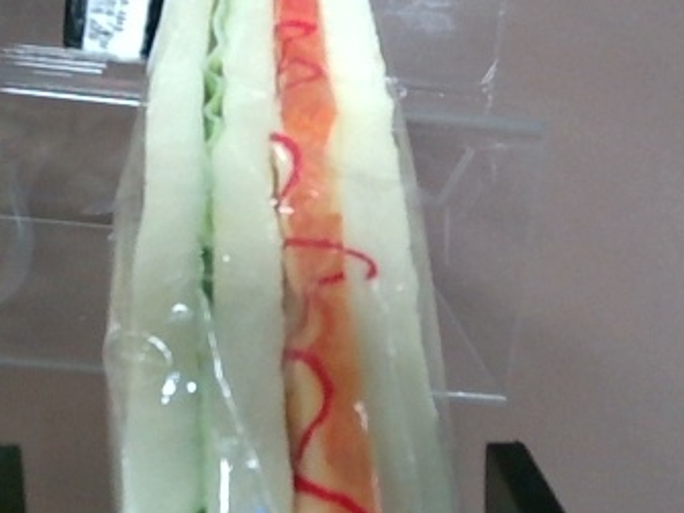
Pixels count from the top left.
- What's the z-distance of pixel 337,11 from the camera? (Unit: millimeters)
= 171
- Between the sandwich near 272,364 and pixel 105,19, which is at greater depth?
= pixel 105,19
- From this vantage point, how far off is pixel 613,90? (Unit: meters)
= 0.356
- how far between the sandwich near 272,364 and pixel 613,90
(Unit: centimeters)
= 27.8
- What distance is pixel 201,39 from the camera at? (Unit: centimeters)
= 17.2
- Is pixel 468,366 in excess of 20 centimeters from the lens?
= yes
